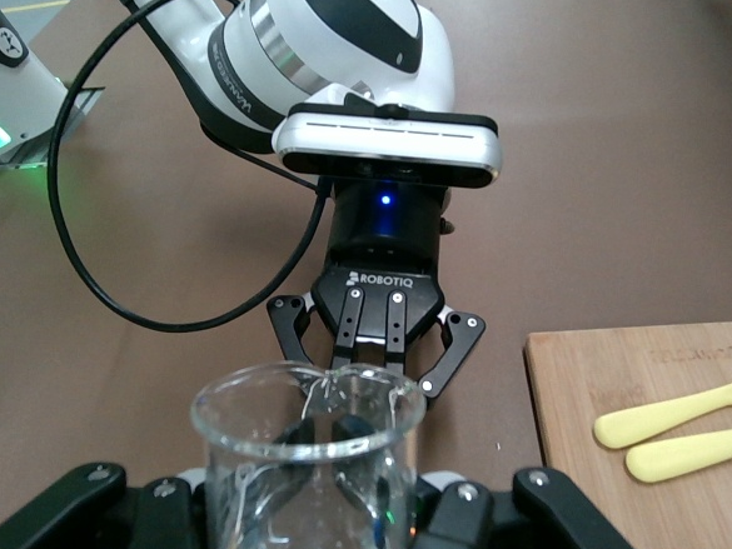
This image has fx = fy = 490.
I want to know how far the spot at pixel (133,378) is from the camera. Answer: around 43 cm
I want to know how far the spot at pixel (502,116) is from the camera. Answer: around 57 cm
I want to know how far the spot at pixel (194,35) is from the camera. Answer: around 31 cm
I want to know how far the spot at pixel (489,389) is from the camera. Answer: around 37 cm
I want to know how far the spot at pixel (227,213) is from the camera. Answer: around 54 cm
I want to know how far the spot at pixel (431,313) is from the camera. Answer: around 26 cm
